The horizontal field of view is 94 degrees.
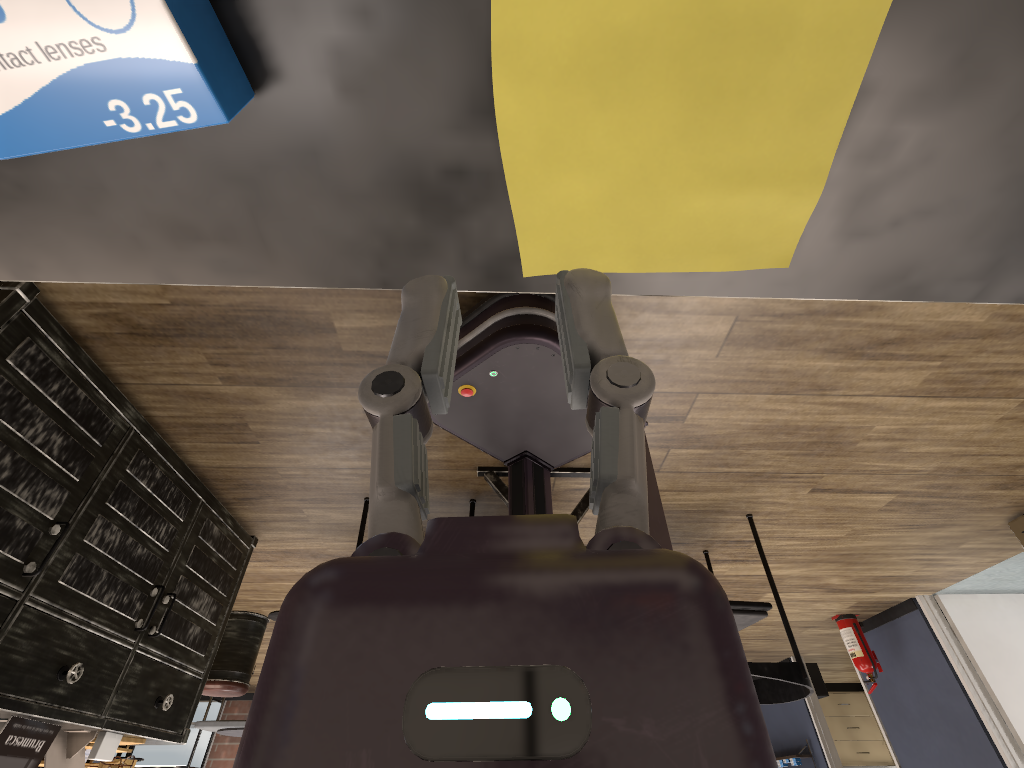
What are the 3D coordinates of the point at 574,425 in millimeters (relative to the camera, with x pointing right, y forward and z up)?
(182, 1387, -121)

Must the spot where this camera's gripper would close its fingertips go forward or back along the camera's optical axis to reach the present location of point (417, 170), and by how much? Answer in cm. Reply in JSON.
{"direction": "forward", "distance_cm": 7.5}

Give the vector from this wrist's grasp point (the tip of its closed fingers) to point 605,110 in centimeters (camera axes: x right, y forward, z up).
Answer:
(3.6, 5.9, 8.7)

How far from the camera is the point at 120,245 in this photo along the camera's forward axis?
21.9 centimetres

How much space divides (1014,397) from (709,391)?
1.13m

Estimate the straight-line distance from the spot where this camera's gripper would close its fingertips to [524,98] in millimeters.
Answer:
105

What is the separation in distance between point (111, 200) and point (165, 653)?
2.36 meters

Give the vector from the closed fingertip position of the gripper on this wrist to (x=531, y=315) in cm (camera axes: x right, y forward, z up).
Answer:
(5.0, 106.3, 15.5)

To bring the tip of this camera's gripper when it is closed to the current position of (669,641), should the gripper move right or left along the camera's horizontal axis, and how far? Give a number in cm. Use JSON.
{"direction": "right", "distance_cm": 1.8}

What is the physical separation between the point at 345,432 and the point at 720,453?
5.047ft

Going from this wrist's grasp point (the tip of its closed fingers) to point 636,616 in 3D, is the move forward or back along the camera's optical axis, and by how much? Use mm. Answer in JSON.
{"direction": "back", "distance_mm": 65}

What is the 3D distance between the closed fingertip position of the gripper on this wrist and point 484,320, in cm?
114.5

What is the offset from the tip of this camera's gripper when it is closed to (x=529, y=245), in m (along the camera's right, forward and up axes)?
(0.009, 0.101, 0.049)

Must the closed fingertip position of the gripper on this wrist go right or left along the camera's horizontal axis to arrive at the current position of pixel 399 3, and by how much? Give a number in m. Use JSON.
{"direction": "left", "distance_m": 0.035}

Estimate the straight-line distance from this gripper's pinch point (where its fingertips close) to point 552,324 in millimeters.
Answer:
1084

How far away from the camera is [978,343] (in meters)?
1.53

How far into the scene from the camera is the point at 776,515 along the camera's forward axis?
2.44 m

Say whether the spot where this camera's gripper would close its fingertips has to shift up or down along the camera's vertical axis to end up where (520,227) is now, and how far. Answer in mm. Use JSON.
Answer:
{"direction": "up", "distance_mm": 55}

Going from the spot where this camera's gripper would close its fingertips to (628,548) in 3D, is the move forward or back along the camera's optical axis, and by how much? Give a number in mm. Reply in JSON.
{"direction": "back", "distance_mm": 49}

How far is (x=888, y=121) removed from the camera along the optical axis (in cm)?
18.2
